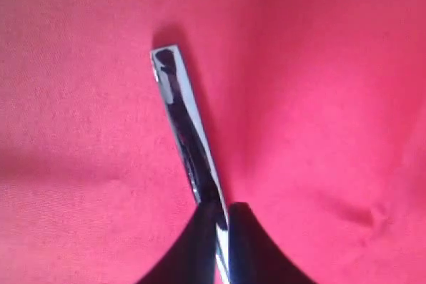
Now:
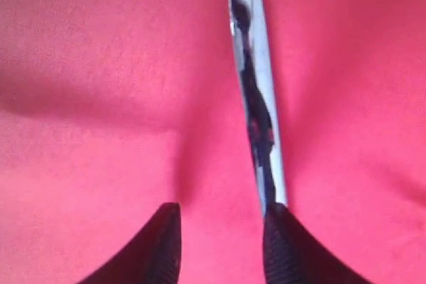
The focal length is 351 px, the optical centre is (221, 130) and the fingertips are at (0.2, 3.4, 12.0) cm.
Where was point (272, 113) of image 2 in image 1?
[207, 151]
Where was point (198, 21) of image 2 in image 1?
[125, 79]
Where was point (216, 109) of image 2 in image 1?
[157, 159]
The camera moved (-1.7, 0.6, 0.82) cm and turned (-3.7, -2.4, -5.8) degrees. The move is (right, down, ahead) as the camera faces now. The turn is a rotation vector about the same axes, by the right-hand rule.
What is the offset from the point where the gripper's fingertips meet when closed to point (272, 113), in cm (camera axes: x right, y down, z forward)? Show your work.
Same point in image 1: (207, 151)
Lens distortion: small
Corrected for the turn = (207, 151) rotated by (3.7, 2.4, 5.8) degrees = (221, 128)
Shift in x = 221 - 272 = -51 px
Pixels from centre = 221 - 221 = 0 px
Depth = (focal length * move right - pixels from centre * move ahead) / shift = (351 * (-1.7) - 0 * 0.82) / (-51) = (-596.7 - 0) / (-51) = -596.7 / (-51) = 11.7 cm
Right of the camera = (x - centre x) * depth / focal length = (272 - 221) * 11.7 / 351 = 1.7 cm
Down from the camera = (y - centre y) * depth / focal length = (113 - 130) * 11.7 / 351 = -0.6 cm
Offset = (right, down, depth) - fingertips = (1.7, -0.6, 11.7) - (0.2, 3.4, 12.0) = (1.5, -4.0, -0.3) cm
Would closing now pinch that exact spot? no
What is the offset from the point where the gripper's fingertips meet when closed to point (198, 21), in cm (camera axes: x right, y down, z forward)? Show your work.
Same point in image 1: (125, 79)
Lens distortion: small
Corrected for the turn = (125, 79) rotated by (3.7, 2.4, 5.8) degrees = (146, 48)
Shift in x = 146 - 198 = -52 px
Pixels from centre = 146 - 221 = -75 px
Depth = (focal length * move right - pixels from centre * move ahead) / shift = (351 * (-1.7) - (-75) * 0.82) / (-52) = (-596.7 - (-61.5)) / (-52) = -535.2 / (-52) = 10.3 cm
Right of the camera = (x - centre x) * depth / focal length = (198 - 221) * 10.3 / 351 = -0.7 cm
Down from the camera = (y - centre y) * depth / focal length = (21 - 130) * 10.3 / 351 = -3.2 cm
Offset = (right, down, depth) - fingertips = (-0.7, -3.2, 10.3) - (0.2, 3.4, 12.0) = (-0.9, -6.6, -1.7) cm
Would closing now pinch that exact spot? no
